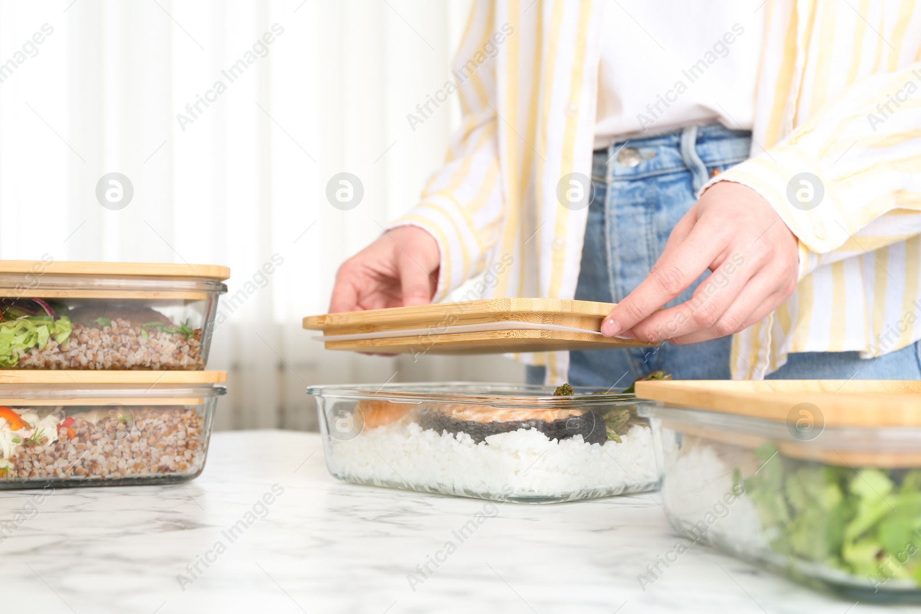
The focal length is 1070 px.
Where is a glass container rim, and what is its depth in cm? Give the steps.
Location: (469, 397)
Edges: (307, 389), (644, 400)
Apparent size = √((644 − 307)² + (400 − 389)²) = 337 px
Physical size ≈ 20.7 cm
Distance = focal length × physical size / apparent size = 1070 × 20.7 / 337 = 65.7 cm
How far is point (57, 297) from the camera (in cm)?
65.4
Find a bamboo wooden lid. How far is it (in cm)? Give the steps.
Location: (472, 326)
Edges: (308, 328), (654, 345)
Apparent size = √((654 − 308)² + (345 − 328)²) = 346 px
Physical size ≈ 20.1 cm
Distance = focal length × physical size / apparent size = 1070 × 20.1 / 346 = 62.2 cm
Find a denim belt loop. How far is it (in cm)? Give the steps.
Location: (693, 157)
Edges: (687, 127), (700, 188)
Apparent size = √((700 − 687)² + (188 − 127)²) = 62 px
Physical size ≈ 4.6 cm
Distance = focal length × physical size / apparent size = 1070 × 4.6 / 62 = 79.4 cm
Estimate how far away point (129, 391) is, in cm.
65.5
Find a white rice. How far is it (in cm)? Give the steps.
Location: (497, 464)
Edges: (326, 456), (658, 469)
Apparent size = √((658 − 326)² + (469 − 456)²) = 332 px
Physical size ≈ 19.2 cm
Distance = focal length × physical size / apparent size = 1070 × 19.2 / 332 = 61.9 cm
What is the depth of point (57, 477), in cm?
65.2
